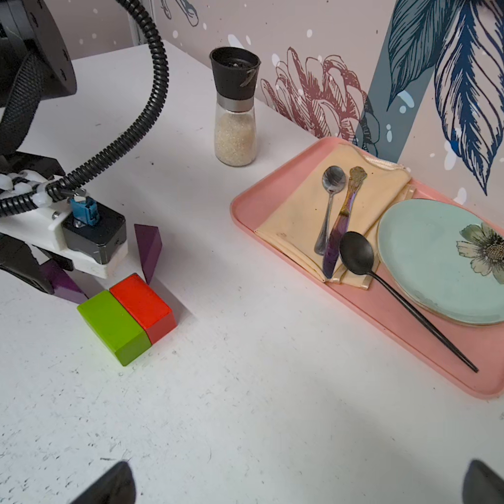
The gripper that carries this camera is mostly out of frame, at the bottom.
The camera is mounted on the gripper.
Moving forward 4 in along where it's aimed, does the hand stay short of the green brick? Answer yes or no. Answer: Yes
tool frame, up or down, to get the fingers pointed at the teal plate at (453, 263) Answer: Down
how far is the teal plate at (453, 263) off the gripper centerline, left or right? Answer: Right: 8 in
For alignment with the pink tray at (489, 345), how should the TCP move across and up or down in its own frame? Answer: Right: 8 in, down: 5 in
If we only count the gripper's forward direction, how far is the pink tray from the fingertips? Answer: Approximately 10 in
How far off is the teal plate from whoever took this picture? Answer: Approximately 17 in
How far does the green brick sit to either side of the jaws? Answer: Left: 7 in
